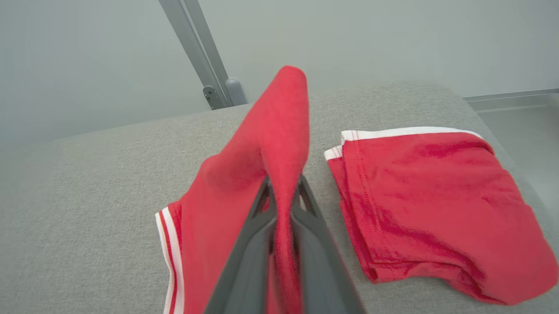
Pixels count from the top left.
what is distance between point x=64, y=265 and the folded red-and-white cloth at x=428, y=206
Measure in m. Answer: 0.375 meters
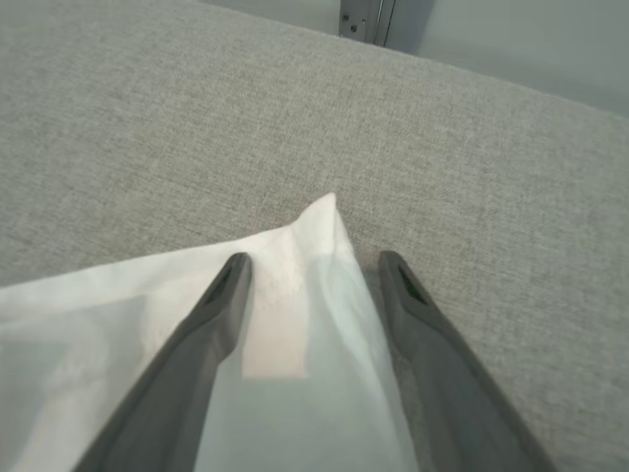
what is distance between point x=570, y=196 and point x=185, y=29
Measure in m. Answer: 0.180 meters
